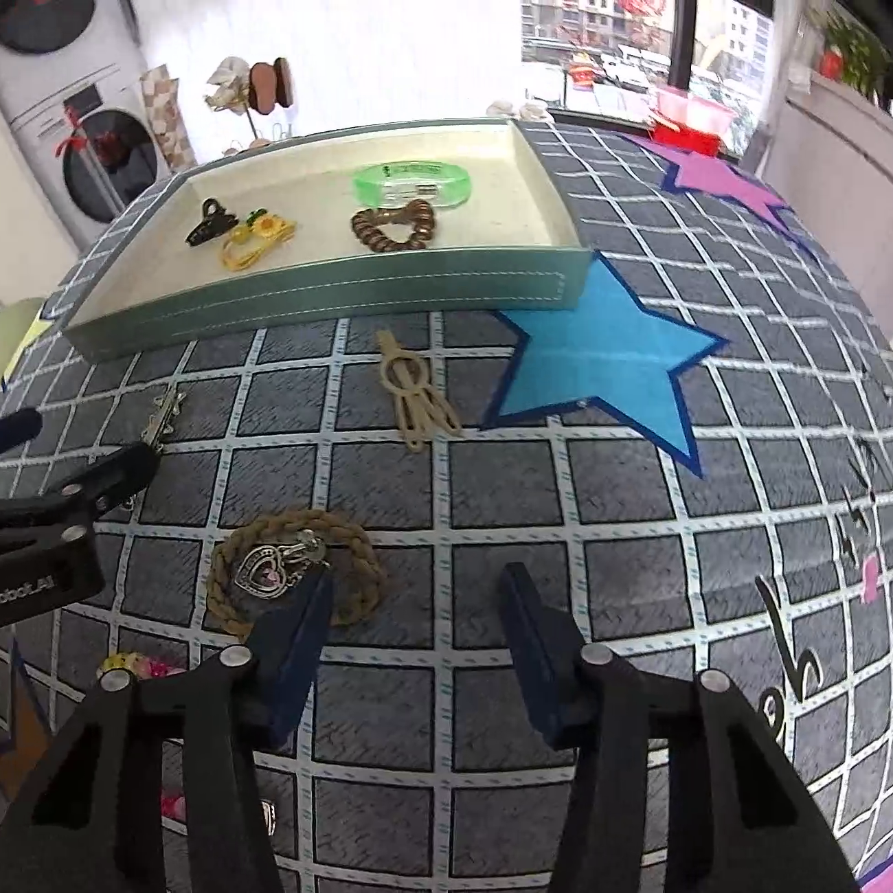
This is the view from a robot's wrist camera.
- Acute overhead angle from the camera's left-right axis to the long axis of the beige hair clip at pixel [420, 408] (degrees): 65°
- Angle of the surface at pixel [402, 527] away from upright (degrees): 90°
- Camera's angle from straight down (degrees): 30°
